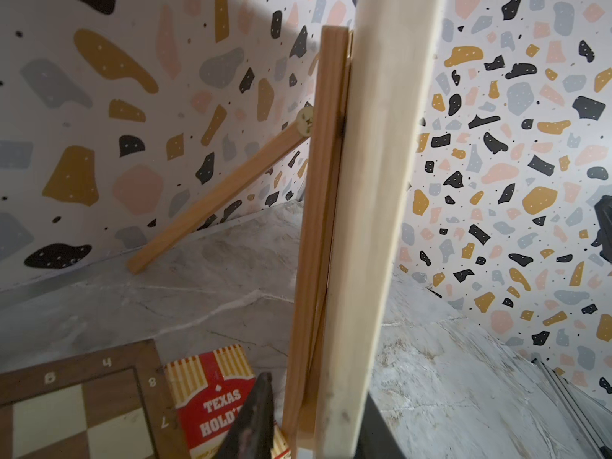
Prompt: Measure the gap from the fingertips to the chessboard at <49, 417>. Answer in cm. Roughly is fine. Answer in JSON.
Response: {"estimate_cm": 14}

